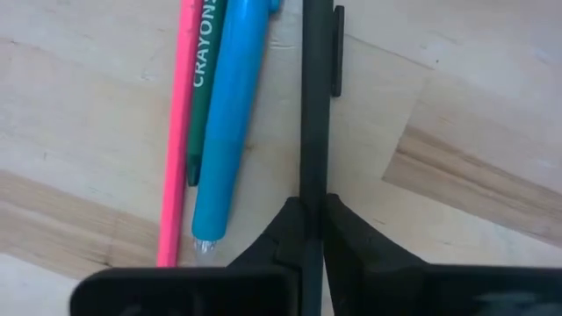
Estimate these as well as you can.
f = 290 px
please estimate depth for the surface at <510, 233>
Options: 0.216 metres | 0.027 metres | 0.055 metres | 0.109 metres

0.109 metres

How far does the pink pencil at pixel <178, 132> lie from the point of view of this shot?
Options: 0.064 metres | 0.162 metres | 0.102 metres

0.102 metres

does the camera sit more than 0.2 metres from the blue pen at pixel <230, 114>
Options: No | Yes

No

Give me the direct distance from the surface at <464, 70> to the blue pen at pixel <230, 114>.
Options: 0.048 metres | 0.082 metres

0.082 metres

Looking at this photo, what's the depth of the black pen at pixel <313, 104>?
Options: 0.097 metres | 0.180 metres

0.097 metres

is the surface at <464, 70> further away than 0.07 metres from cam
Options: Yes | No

Yes

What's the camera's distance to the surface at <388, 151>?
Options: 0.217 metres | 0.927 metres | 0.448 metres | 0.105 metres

0.105 metres

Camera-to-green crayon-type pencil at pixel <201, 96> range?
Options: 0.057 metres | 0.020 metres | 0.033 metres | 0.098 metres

0.098 metres

